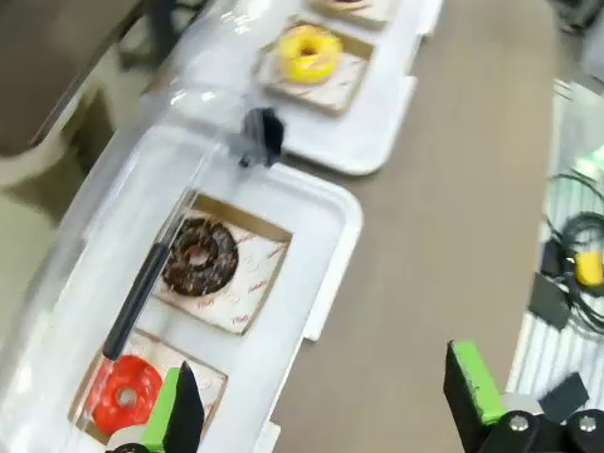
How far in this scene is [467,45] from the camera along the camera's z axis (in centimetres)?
67.7

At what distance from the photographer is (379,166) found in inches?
21.82

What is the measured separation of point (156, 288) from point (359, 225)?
0.243m

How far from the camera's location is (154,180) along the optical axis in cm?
35.4

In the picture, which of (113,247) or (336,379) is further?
(336,379)

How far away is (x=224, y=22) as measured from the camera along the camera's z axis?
1.425 feet

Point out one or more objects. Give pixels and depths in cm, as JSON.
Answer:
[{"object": "red donut", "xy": [126, 394], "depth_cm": 43.5}, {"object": "chocolate donut", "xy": [201, 254], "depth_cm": 50.3}]

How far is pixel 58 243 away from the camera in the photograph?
0.369m

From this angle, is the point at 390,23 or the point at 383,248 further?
the point at 390,23

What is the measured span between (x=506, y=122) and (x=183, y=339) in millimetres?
543

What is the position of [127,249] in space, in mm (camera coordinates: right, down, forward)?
(-133, 18, 331)

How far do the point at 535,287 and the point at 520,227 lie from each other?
0.172 m

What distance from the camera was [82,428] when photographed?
42.5 centimetres

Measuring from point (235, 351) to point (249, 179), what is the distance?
0.208 m

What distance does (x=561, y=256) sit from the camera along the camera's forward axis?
698mm

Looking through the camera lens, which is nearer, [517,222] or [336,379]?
[336,379]

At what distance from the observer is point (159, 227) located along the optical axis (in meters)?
0.336

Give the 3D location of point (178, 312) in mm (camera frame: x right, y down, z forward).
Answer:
(-140, 98, 497)
